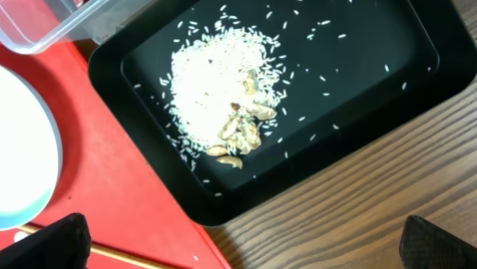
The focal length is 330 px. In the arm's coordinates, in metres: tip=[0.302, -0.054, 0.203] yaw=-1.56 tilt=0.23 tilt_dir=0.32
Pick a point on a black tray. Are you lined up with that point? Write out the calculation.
Black tray: pixel (400, 21)
Where the gripper would land: (262, 103)
Offset right in the image ≈ 0.116 m
Offset up in the image ≈ 0.072 m
Image right, in the arm's axes = (cos(yaw), sin(yaw)) = (cos(-1.56), sin(-1.56)) = (0.011, -1.000)
Image up, in the arm's axes = (-sin(yaw), cos(yaw)) = (1.000, 0.011)
Move = offset right · image right + offset up · image up = 0.116 · (0.011, -1.000) + 0.072 · (1.000, 0.011) = (0.073, -0.115) m
Goal = tip + move = (0.302, -0.054) + (0.073, -0.115) = (0.375, -0.169) m
Length of the move = √(0.073² + (-0.115)²) = 0.136 m
Lined up (within 0.02 m)? 0.136 ≥ 0.02, so no
